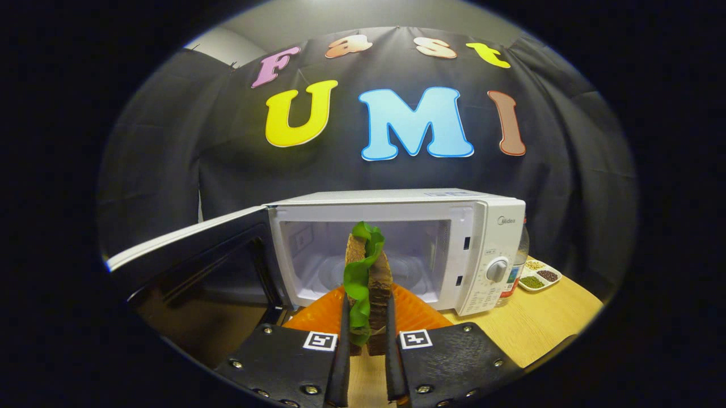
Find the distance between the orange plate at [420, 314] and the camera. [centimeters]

I'd estimate 8.5 centimeters.

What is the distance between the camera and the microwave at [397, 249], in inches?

About 19.7 inches.

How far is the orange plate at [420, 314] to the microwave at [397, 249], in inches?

Approximately 16.6 inches.

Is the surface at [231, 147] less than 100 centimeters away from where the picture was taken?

Yes.

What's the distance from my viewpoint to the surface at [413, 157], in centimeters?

Depth: 52.1 centimeters.

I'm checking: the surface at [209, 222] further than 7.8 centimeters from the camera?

Yes.

